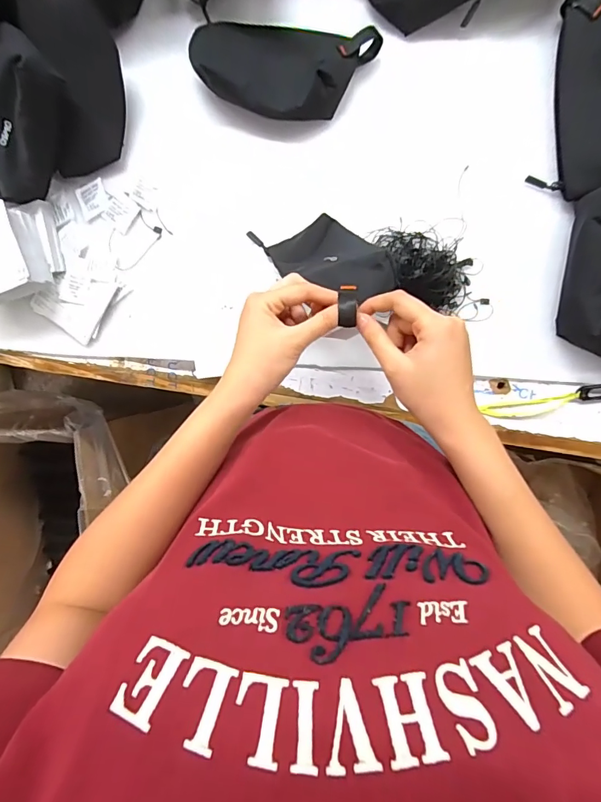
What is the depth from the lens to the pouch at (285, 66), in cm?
47.5
